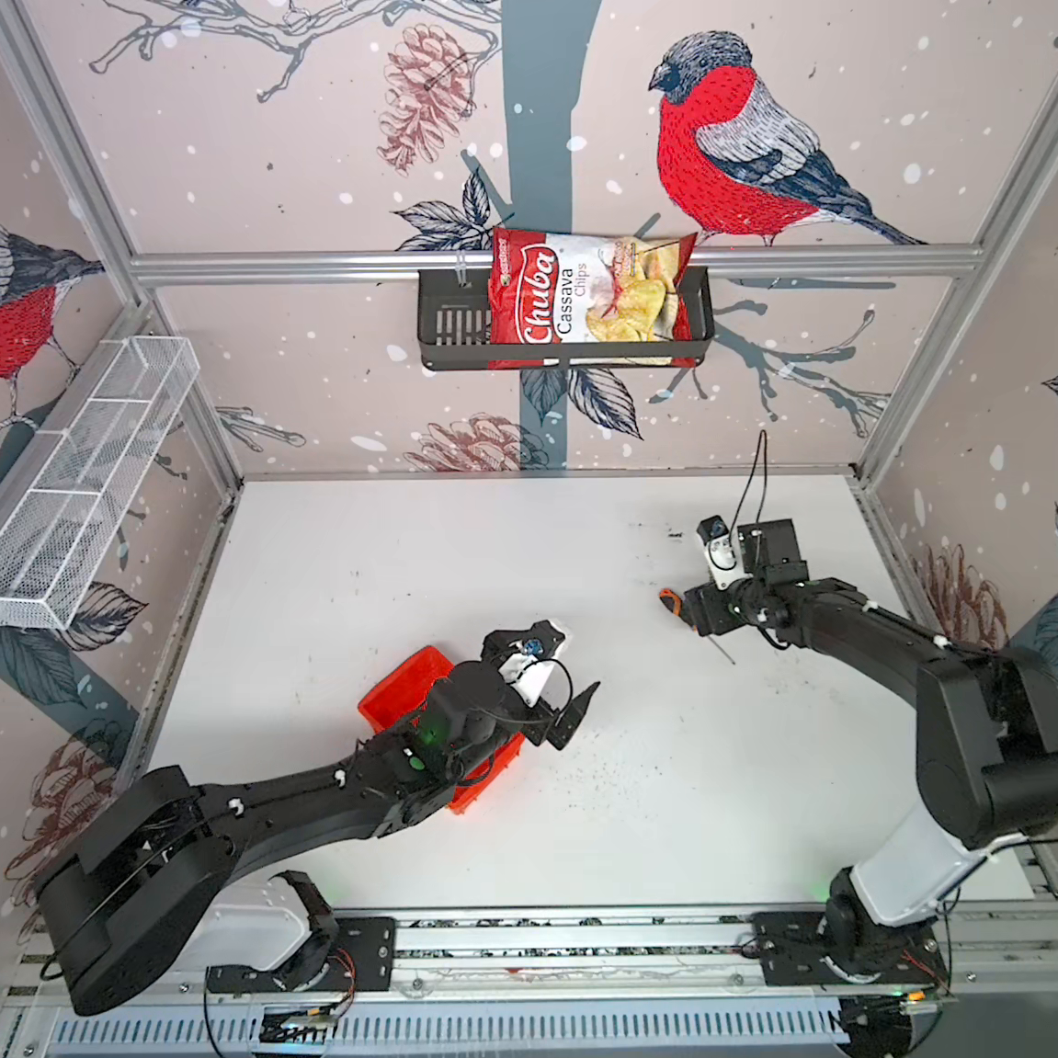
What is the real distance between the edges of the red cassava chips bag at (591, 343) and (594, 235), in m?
0.135
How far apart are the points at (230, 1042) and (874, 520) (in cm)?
120.7
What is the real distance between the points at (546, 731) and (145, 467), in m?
0.575
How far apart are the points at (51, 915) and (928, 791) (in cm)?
62.4
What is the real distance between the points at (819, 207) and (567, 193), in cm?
34.9
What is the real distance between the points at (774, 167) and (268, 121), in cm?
65.0
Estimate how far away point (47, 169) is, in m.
0.816
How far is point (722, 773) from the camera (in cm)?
88.3
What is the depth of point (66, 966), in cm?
41.6
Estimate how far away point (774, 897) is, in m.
0.794
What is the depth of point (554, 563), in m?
1.098
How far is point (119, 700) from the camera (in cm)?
94.7
